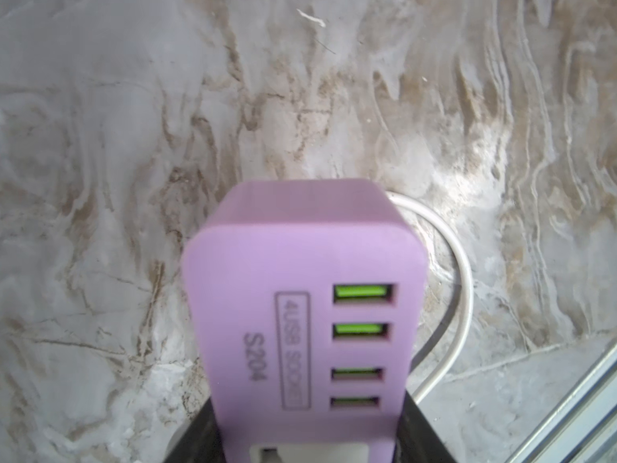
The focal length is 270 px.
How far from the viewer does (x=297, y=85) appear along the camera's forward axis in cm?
17.0

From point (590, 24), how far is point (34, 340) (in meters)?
0.43

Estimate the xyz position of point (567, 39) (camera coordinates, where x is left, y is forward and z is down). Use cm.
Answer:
(-15.7, 16.5, -10.9)

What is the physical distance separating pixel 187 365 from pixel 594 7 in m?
0.35

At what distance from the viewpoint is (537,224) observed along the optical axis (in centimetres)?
18.8

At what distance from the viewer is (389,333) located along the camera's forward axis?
0.184ft

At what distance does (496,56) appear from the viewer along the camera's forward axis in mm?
167

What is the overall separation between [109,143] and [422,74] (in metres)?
0.20

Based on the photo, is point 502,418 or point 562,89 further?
point 502,418

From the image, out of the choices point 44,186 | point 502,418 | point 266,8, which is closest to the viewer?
point 266,8

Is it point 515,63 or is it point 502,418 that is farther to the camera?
point 502,418

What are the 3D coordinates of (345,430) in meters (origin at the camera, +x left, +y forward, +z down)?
(-0.009, 0.065, 0.046)

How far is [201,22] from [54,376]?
269mm

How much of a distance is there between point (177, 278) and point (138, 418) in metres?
0.13

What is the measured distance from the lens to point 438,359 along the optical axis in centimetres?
20.9

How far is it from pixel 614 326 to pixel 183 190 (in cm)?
33.6

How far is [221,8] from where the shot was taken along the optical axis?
0.532 ft

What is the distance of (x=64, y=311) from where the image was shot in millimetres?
200

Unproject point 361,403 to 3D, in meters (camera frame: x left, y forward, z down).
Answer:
(-0.013, 0.064, 0.039)

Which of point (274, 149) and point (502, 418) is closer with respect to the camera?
point (274, 149)

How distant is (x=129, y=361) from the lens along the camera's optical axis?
209mm

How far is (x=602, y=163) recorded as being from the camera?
18.0cm

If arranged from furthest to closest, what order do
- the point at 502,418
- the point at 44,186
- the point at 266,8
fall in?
the point at 502,418, the point at 44,186, the point at 266,8
